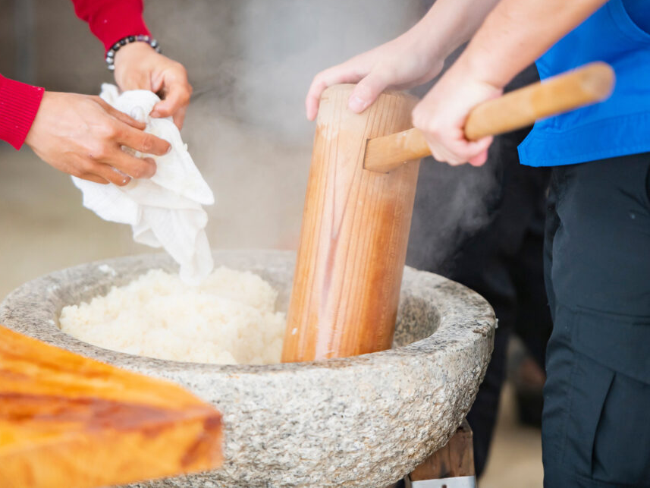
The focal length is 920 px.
the black beaded bracelet length (centimeters)	7.9
the black beaded bracelet located at (127, 42) distance from the stone mortar located at (305, 395) (centimeters)	70.7
